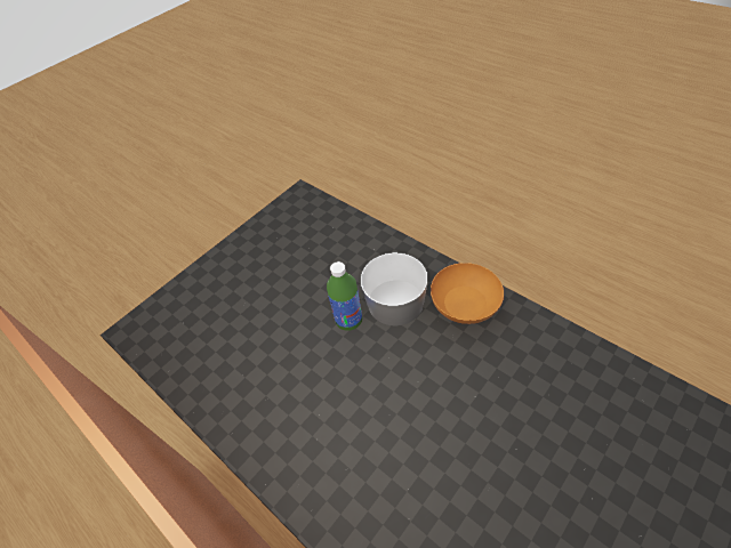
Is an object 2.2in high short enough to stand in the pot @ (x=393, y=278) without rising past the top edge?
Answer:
Yes.
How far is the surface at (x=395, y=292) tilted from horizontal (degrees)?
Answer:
0 deg.
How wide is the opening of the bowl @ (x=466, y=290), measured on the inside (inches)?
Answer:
6.5in.
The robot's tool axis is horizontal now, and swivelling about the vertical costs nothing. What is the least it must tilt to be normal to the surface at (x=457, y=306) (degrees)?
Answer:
90 deg.
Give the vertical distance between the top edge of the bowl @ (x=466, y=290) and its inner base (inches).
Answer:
2.0in.
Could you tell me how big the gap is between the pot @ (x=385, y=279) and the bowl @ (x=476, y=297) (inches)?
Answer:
0.4in.
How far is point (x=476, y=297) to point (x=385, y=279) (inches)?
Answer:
9.1in.
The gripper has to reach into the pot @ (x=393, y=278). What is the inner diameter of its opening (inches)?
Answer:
6.0in.
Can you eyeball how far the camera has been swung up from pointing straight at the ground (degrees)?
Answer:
39 deg.
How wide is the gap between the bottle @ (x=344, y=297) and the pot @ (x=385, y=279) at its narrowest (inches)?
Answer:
0.5in.
